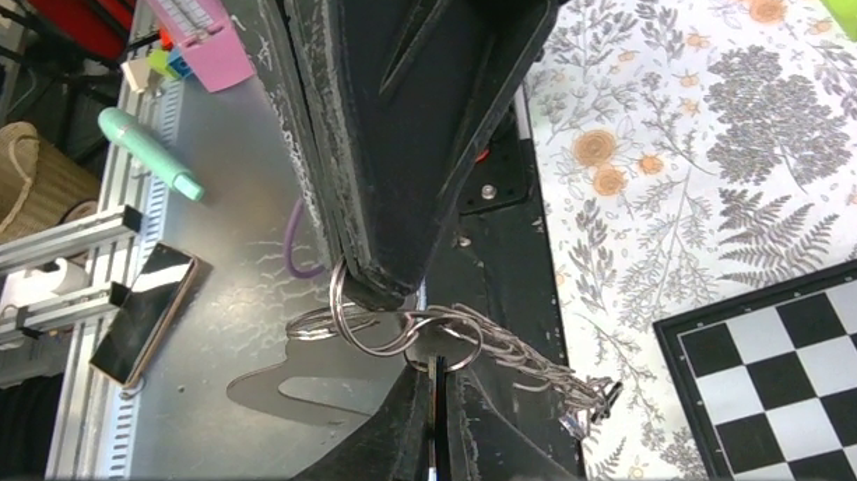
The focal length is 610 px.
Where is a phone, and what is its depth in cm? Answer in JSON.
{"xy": [162, 283], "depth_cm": 69.3}
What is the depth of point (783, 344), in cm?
43.1
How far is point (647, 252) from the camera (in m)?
0.513
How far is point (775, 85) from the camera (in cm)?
52.6
